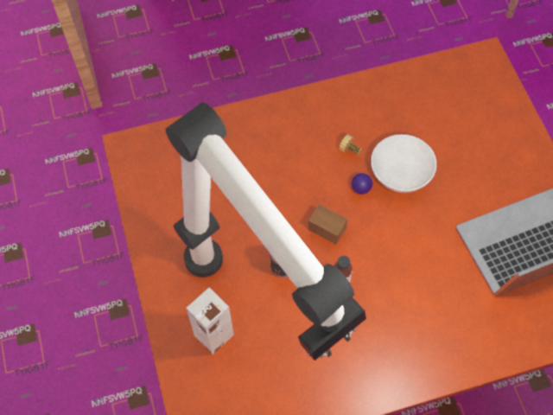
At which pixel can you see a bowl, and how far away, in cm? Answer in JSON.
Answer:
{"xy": [403, 163], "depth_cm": 221.9}

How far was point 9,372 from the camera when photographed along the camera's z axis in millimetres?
2689

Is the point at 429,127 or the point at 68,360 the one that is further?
the point at 68,360

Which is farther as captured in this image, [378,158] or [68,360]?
[68,360]

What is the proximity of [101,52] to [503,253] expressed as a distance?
189.8cm

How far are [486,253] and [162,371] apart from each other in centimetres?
86.0

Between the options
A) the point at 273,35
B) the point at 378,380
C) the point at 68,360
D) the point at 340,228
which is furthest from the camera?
the point at 273,35

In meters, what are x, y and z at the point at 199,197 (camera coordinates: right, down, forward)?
(-0.158, -0.020, 1.680)

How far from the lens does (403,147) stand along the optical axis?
7.270 feet

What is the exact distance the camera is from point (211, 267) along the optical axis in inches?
80.79

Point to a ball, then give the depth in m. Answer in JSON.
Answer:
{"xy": [361, 183], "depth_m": 2.136}

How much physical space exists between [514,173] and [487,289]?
0.350 metres

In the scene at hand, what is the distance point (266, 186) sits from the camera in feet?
7.207

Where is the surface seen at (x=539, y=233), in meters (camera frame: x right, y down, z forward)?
(0.675, 0.065, 2.112)

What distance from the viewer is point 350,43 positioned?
10.804 ft

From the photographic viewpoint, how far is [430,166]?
217.6cm

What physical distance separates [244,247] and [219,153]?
712 millimetres

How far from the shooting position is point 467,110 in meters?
2.301

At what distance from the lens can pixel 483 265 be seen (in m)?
2.071
